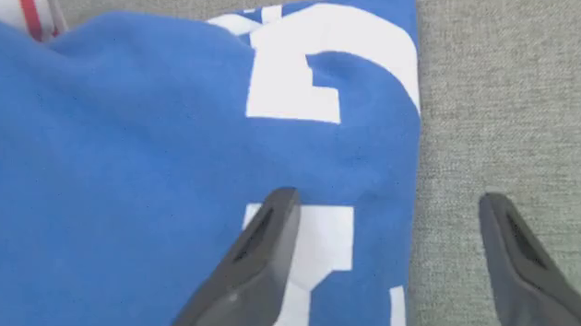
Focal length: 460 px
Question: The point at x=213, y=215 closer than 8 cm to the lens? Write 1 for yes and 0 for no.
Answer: 0

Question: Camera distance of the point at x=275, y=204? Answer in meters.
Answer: Approx. 0.102 m

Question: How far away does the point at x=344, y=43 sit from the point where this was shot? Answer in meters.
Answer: Approx. 0.127 m

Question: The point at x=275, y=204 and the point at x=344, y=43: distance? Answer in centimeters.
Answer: Approx. 5.3 cm

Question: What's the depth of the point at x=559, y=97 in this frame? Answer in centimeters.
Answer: Approx. 11.7 cm

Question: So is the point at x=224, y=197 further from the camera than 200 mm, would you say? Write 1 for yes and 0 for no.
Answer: 0

